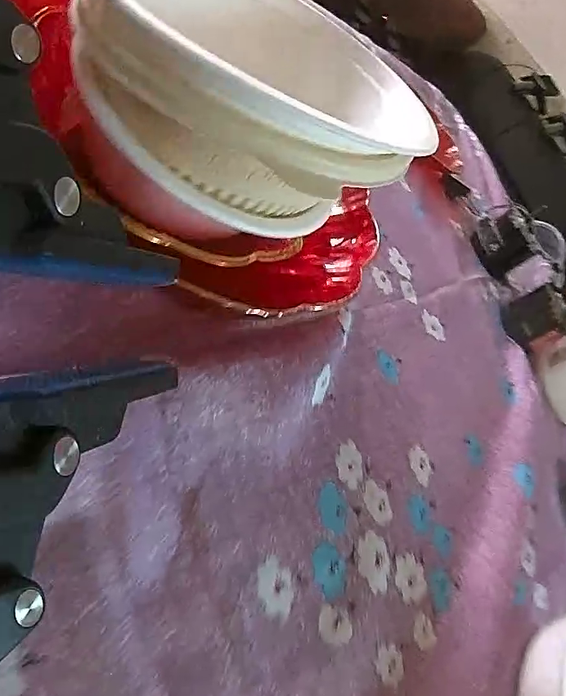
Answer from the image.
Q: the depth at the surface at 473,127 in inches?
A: approximately 59.9 inches
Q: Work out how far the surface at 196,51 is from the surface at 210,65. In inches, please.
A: approximately 0.2 inches
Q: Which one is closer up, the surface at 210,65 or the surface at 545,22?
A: the surface at 210,65
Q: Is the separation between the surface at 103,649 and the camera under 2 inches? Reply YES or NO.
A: NO
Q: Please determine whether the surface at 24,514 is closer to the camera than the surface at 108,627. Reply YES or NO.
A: YES
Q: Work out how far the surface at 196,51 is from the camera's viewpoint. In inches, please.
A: approximately 4.4 inches
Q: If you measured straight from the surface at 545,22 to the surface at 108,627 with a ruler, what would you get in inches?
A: approximately 86.7 inches
